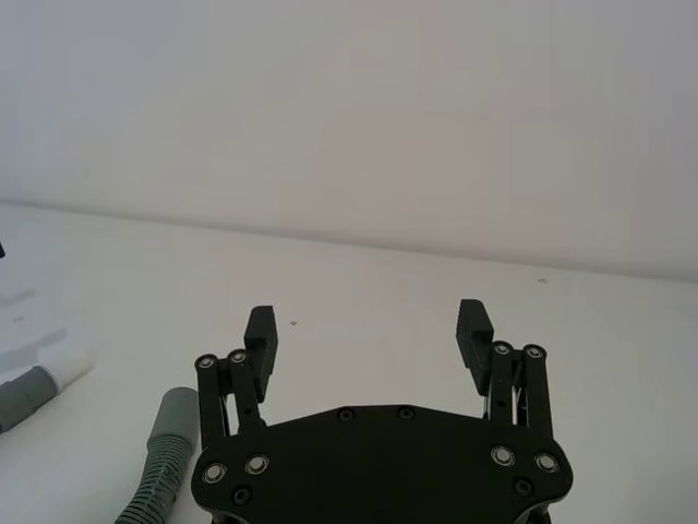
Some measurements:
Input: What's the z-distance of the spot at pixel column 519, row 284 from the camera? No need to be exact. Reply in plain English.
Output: 448 mm or so.
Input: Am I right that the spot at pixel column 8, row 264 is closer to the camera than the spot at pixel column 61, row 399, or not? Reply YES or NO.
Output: NO
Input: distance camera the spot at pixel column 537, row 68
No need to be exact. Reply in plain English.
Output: About 394 mm.
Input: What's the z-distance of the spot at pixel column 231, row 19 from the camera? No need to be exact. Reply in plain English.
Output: Its depth is about 411 mm.
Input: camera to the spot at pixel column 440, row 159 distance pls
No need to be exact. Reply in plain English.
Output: It's roughly 448 mm from the lens.
